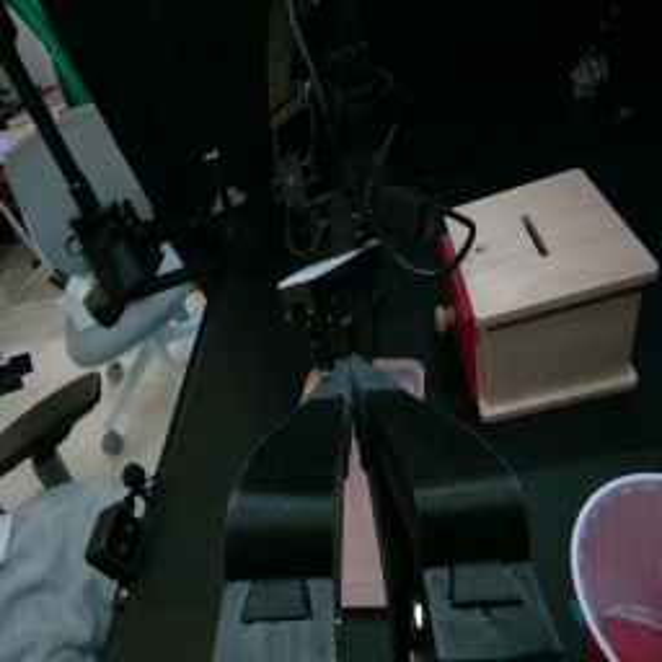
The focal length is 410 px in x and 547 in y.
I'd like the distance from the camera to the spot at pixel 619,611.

11.2 in

